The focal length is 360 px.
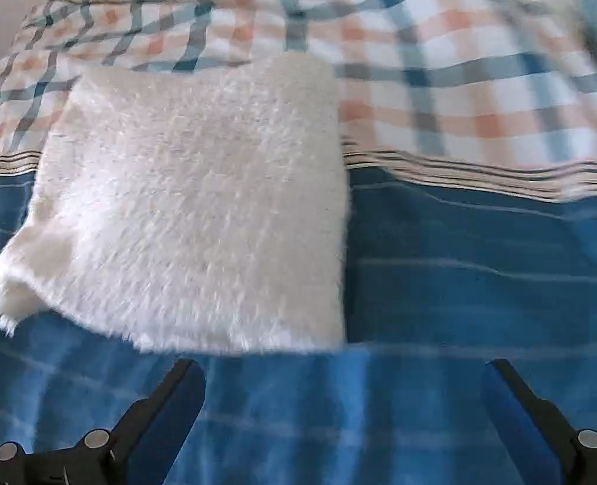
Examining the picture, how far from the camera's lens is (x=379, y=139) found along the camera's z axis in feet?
1.055

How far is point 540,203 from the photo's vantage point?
26.5 centimetres

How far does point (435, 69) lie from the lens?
0.319 metres

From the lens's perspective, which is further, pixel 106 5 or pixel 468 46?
pixel 106 5

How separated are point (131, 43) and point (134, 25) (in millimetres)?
59

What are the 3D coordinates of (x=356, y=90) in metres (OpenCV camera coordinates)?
(0.056, -0.155, 0.341)

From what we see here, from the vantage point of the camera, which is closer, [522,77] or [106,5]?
[522,77]

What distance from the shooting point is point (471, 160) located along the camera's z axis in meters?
0.290

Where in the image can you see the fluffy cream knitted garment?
(192, 210)

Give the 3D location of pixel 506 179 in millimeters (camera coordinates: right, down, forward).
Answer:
(181, -58, 277)

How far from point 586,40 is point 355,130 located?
1.050 ft

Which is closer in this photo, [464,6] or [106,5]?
[464,6]

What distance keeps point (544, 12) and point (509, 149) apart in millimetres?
265

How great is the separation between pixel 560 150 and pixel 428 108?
13.9 centimetres

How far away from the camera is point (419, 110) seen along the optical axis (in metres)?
0.317

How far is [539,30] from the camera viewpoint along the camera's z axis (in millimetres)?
331

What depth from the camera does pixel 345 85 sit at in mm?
347

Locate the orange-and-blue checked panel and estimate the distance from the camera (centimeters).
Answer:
[462,57], 31.7 centimeters

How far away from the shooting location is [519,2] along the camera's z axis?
34.0 cm
